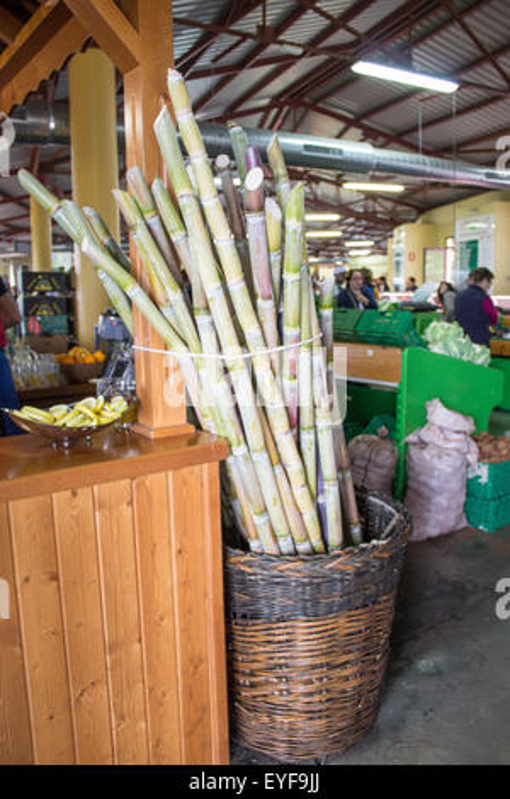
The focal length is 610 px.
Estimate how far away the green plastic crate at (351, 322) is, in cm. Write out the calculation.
Endpoints: (349, 309), (349, 342)
Physical size ≈ 25.0 cm
Size in pixels = 342 − 309 = 33 px
Distance from the camera = focal length × physical size / size in pixels = 610 × 25.0 / 33 = 462.1 cm
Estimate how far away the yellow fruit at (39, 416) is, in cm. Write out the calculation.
Endpoints: (20, 411), (54, 418)
Physical size ≈ 10.2 cm
Size in pixels = √((54 − 20)² + (418 − 411)²) = 35 px
Distance from the camera = focal length × physical size / size in pixels = 610 × 10.2 / 35 = 177.8 cm
